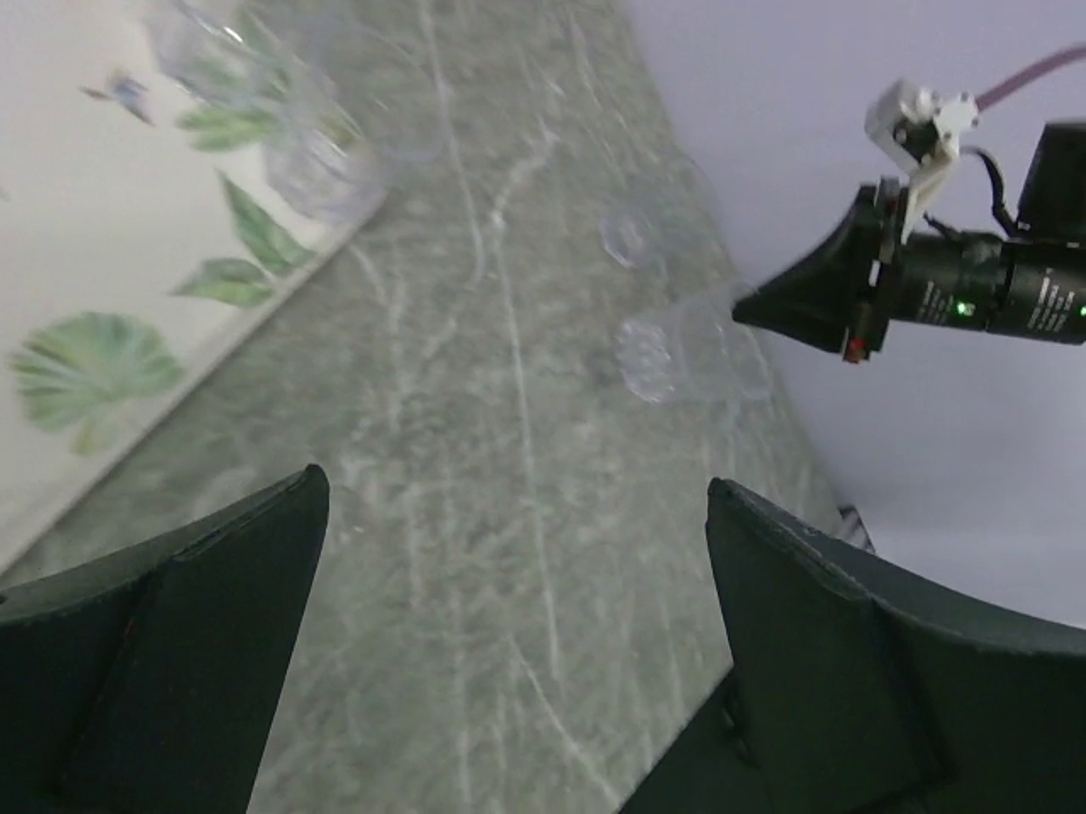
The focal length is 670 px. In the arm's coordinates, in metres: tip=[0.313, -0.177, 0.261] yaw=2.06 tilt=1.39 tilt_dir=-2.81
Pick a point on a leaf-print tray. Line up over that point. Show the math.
Leaf-print tray: pixel (153, 246)
Where the gripper would land: (200, 610)
Gap right in the image ≈ -0.068 m
Gap up in the image ≈ 0.177 m
Image right, in the arm's axes = (cos(yaw), sin(yaw)) = (cos(2.06), sin(2.06)) = (-0.470, 0.883)
Image up, in the arm's axes = (-sin(yaw), cos(yaw)) = (-0.883, -0.470)
Move = gap right · image right + gap up · image up = -0.068 · (-0.470, 0.883) + 0.177 · (-0.883, -0.470) = (-0.124, -0.143) m
Goal = tip + move = (0.313, -0.177) + (-0.124, -0.143) = (0.189, -0.320) m
Distance to move = √((-0.124)² + (-0.143)²) = 0.189 m
Lined up to begin with (within 0.02 m)? 0.189 ≥ 0.02, so no
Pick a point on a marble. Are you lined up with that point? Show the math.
Marble: pixel (511, 640)
Where the gripper would land: (200, 610)
Gap right in the image ≈ 0.195 m
Gap up in the image ≈ 0.005 m, ignoring height (the point only appears below the landing spot because of the viewpoint)
Image right, in the arm's axes = (cos(yaw), sin(yaw)) = (cos(2.06), sin(2.06)) = (-0.470, 0.883)
Image up, in the arm's axes = (-sin(yaw), cos(yaw)) = (-0.883, -0.470)
Move = gap right · image right + gap up · image up = 0.195 · (-0.470, 0.883) + 0.005 · (-0.883, -0.470) = (-0.096, 0.170) m
Goal = tip + move = (0.313, -0.177) + (-0.096, 0.170) = (0.217, -0.007) m
Distance to move = √((-0.096)² + 0.170²) = 0.195 m
Lined up (within 0.02 m)? 0.195 ≥ 0.02, so no
